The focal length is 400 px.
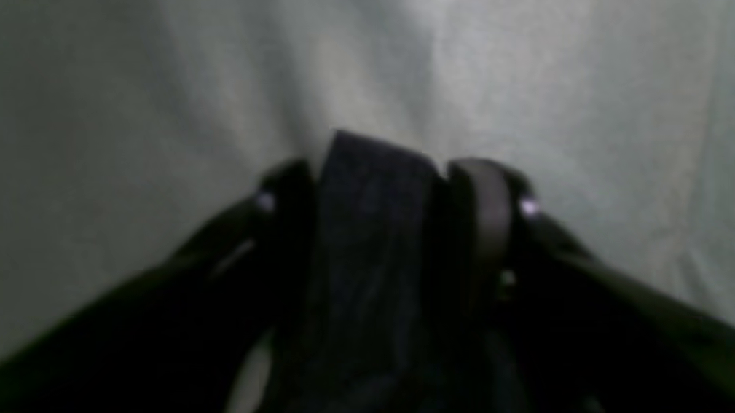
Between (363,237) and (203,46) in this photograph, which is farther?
(203,46)

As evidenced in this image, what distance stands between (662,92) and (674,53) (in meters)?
0.016

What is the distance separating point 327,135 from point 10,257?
0.094 m

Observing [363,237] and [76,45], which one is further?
[76,45]

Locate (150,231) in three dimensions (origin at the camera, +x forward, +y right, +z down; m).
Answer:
(0.114, -0.061, 0.007)

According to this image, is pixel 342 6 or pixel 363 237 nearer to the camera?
pixel 363 237

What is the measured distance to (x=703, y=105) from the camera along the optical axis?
0.402ft

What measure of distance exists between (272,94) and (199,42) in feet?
0.097

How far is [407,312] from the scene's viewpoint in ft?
0.323

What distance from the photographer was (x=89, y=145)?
12.0 cm

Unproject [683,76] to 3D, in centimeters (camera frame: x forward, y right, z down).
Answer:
(12.5, 10.4, -4.3)

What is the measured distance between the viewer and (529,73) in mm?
125

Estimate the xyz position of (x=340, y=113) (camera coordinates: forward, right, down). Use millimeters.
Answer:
(122, -8, -28)

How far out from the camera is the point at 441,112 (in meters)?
0.122

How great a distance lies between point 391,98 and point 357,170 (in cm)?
3.0

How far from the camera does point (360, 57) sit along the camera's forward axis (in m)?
0.126

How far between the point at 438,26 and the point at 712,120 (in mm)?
93

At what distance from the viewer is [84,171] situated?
11.8 cm

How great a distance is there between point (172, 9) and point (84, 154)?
0.053 metres

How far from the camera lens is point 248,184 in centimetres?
11.7

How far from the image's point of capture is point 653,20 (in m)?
0.129
